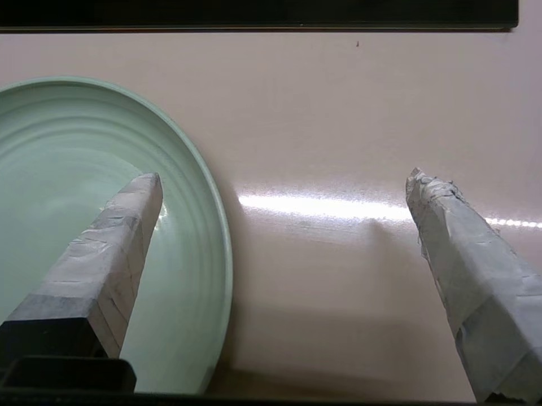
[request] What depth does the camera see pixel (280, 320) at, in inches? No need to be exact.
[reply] ~7 in.
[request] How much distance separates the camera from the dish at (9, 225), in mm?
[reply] ~196 mm.
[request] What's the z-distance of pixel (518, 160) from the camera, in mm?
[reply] ~167 mm.
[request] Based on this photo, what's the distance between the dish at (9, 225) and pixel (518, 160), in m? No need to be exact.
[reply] ~0.26 m.
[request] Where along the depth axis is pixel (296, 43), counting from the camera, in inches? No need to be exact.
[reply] ~8 in.
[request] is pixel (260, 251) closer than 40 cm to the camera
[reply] Yes.
